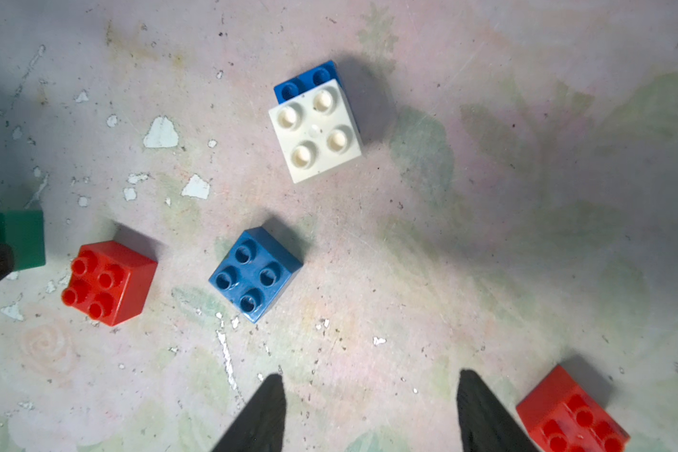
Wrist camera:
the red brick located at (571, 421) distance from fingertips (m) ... 0.12
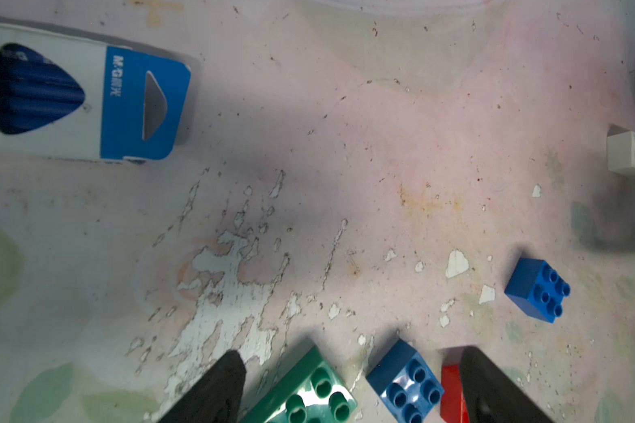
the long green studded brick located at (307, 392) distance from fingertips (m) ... 0.06
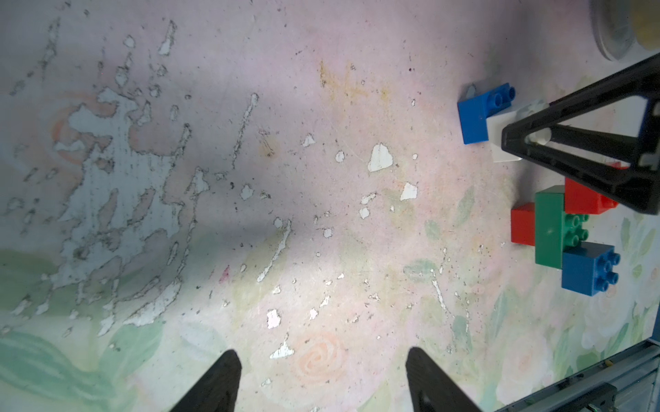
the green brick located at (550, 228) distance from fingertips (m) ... 0.22
